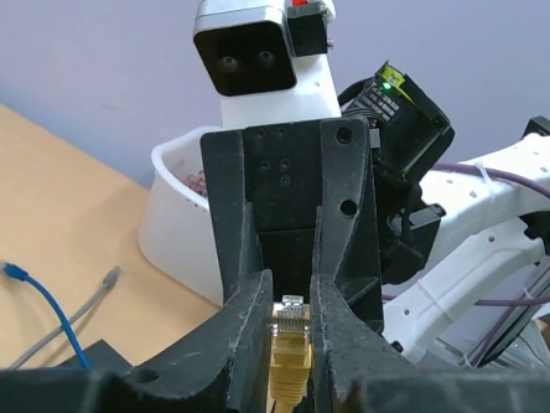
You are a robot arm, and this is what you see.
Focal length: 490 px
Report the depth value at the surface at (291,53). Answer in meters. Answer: Its depth is about 0.229 m.
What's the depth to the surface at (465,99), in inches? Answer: 28.8 in, roughly.
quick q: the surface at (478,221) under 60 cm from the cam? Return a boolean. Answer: true
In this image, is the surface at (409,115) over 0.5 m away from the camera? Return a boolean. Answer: false
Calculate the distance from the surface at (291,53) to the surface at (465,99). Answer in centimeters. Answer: I'd say 58.4 cm.
